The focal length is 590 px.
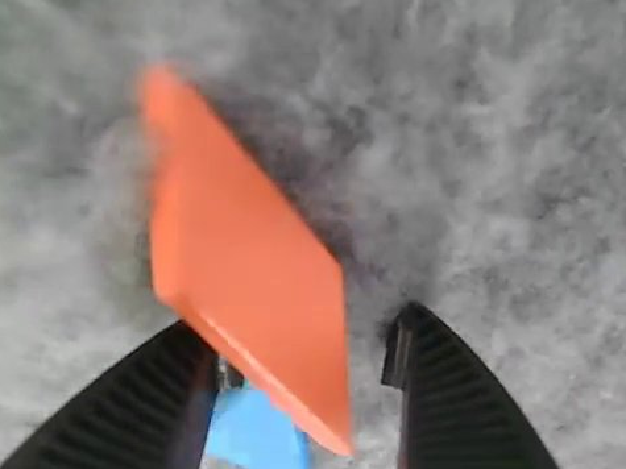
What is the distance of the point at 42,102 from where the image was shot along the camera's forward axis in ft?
0.30

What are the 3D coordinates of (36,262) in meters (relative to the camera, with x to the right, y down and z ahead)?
(-0.050, 0.005, 0.107)

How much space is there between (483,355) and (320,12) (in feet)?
0.25

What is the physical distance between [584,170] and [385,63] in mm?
41

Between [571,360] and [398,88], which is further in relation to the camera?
[571,360]

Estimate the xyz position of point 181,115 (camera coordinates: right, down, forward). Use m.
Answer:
(-0.020, -0.018, 0.090)

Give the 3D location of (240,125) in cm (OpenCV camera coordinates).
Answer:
(-1.2, -1.8, 9.6)

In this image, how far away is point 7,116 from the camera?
0.09m

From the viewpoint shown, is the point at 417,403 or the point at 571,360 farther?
the point at 571,360

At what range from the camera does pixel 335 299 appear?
102 mm

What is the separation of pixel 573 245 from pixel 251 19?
72 millimetres

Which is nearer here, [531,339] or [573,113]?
[573,113]

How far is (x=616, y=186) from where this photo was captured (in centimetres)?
10.9

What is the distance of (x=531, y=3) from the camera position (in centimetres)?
9.1

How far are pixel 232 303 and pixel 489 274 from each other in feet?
0.18

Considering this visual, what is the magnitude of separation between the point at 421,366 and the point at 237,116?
5.3 centimetres

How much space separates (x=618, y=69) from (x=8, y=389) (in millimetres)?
129

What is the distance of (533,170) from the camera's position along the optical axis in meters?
0.10

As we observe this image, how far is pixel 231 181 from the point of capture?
91 mm

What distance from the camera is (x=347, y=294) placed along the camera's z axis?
11.6 centimetres

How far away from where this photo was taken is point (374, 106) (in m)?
0.10
